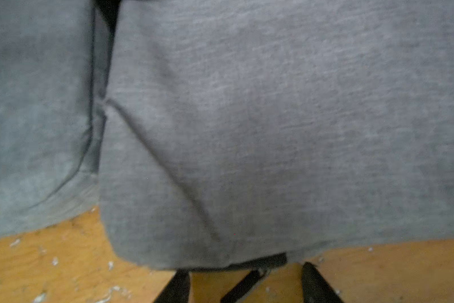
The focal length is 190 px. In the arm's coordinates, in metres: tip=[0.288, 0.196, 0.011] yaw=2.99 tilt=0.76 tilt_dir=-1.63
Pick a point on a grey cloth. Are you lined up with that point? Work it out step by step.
Grey cloth: at (307, 123)
Spot straight below the gripper: (239, 272)
Gap right in the image ~ 0.032 m
Gap up in the image ~ 0.063 m
Image right, in the arm's axes = (cos(yaw), sin(yaw)) = (cos(2.99), sin(2.99)) = (-0.989, 0.151)
Image up, in the arm's axes = (-sin(yaw), cos(yaw)) = (-0.151, -0.989)
Move = gap right * image right + gap up * image up = 0.032 * (-0.989, 0.151) + 0.063 * (-0.151, -0.989) = (-0.041, -0.057) m
New position = tip + move = (0.288, 0.196) + (-0.041, -0.057) = (0.247, 0.139) m
Length of the move = sqrt((-0.041)**2 + (-0.057)**2) = 0.070 m
Lined up (within 0.02 m)? 0.070 >= 0.02, so no
